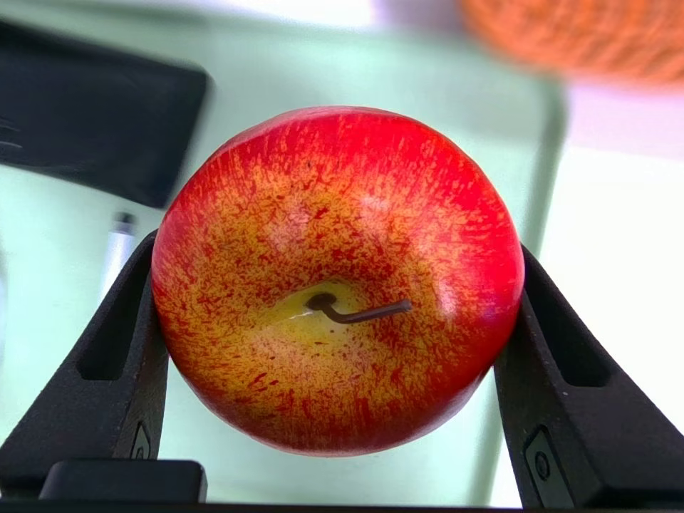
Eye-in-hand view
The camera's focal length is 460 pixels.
Set the gripper width for the apple located at [338, 271]: how wide is it?
=> 6.5 cm.
